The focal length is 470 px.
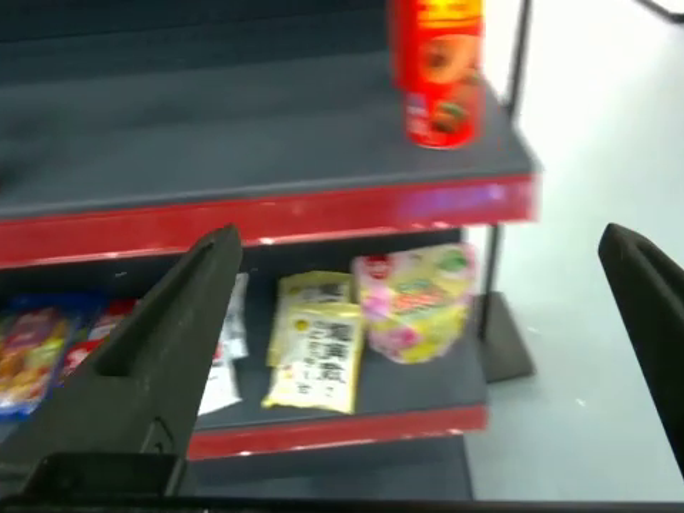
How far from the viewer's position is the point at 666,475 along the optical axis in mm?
1125

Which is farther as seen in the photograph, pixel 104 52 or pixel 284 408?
pixel 284 408

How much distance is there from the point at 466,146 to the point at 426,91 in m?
0.067

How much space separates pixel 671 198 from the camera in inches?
68.89

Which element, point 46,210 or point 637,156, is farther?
point 637,156

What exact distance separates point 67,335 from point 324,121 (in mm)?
633

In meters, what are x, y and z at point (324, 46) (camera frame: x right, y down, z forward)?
(-0.022, -0.272, 0.607)

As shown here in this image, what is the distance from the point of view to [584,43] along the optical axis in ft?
8.343

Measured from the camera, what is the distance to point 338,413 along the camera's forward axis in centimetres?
72.0

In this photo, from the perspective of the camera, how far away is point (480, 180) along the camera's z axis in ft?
1.303

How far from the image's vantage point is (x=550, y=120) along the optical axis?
213.1cm

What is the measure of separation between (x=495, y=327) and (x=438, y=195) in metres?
1.125

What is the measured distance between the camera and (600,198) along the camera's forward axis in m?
1.785

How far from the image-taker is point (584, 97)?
2222 mm

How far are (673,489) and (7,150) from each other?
148.5 cm

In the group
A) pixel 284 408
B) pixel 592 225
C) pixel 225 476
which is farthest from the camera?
pixel 592 225

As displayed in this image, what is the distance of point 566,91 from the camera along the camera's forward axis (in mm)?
2261

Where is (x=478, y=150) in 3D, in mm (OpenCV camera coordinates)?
(125, -97, 419)

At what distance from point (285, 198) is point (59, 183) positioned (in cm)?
21.6

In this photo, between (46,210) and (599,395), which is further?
(599,395)

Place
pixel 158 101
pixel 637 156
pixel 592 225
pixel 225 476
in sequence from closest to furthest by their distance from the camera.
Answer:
pixel 158 101
pixel 225 476
pixel 592 225
pixel 637 156

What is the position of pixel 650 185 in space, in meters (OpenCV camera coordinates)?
(1.258, -0.289, 1.805)

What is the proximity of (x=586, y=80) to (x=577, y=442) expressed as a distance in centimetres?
189.9
